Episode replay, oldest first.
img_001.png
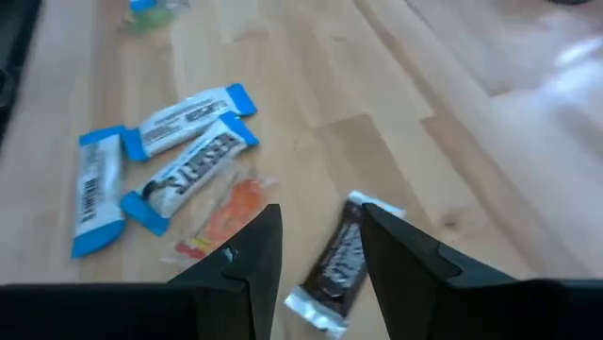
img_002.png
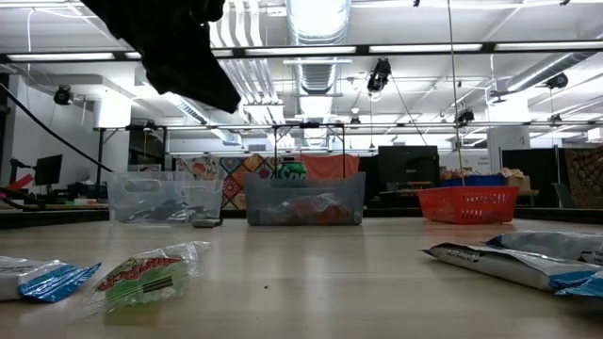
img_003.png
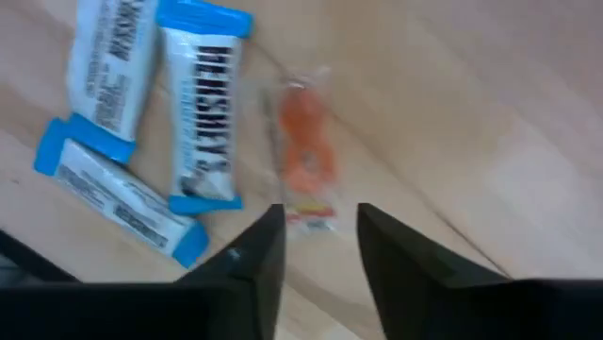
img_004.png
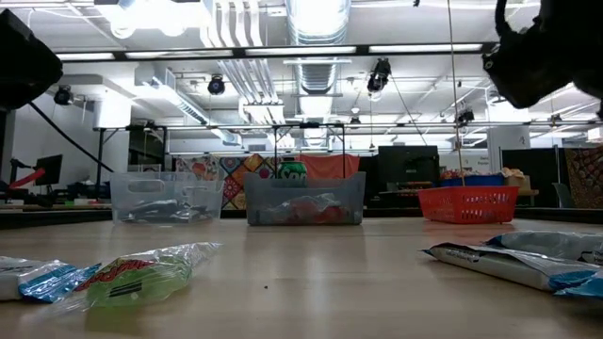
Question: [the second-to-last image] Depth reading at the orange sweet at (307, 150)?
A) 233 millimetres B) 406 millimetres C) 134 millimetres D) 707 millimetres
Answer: C) 134 millimetres

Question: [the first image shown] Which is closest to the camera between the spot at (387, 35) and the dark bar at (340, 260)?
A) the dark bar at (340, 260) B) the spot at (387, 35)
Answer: A) the dark bar at (340, 260)

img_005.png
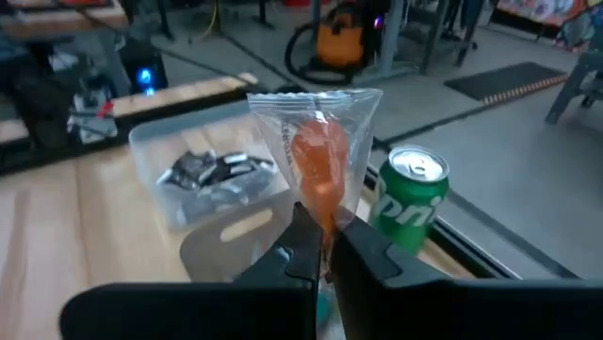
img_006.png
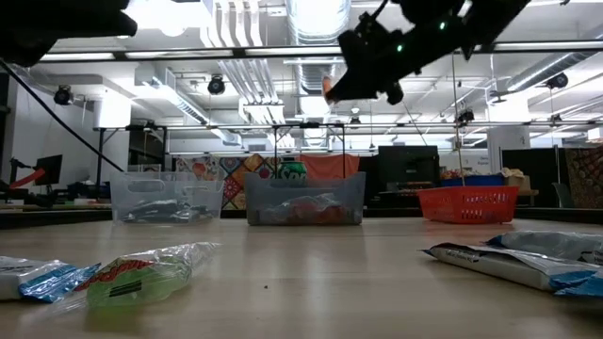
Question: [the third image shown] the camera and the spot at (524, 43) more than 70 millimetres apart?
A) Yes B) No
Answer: A) Yes

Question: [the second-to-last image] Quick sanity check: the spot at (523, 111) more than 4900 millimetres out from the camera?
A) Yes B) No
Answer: B) No

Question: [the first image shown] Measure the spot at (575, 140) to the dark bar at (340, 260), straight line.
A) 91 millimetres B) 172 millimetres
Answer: B) 172 millimetres

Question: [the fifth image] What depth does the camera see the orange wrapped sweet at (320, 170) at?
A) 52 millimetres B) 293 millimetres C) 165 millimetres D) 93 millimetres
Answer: D) 93 millimetres

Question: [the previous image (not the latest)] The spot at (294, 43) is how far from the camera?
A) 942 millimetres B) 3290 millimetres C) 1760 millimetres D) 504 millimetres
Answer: B) 3290 millimetres

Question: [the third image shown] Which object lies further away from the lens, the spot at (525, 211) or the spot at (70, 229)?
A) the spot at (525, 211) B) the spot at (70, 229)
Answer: B) the spot at (70, 229)

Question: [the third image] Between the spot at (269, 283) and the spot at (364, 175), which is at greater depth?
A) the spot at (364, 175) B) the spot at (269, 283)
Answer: A) the spot at (364, 175)

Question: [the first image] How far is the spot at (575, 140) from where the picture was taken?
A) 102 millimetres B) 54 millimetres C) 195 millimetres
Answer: C) 195 millimetres

